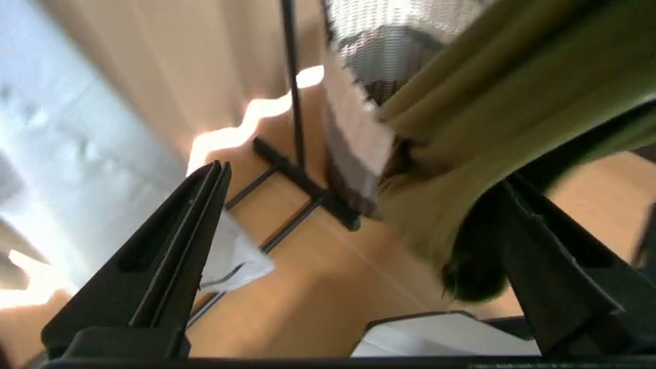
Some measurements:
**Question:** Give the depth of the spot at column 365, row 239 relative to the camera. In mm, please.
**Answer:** 860 millimeters

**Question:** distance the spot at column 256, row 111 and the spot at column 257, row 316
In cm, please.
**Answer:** 53.0 centimeters

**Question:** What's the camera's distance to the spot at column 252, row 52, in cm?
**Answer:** 79.5 centimeters

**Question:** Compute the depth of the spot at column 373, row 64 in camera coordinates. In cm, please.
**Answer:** 82.4 centimeters

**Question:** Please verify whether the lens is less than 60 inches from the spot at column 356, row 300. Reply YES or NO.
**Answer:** YES

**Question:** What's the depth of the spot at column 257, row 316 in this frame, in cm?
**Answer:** 74.6 centimeters

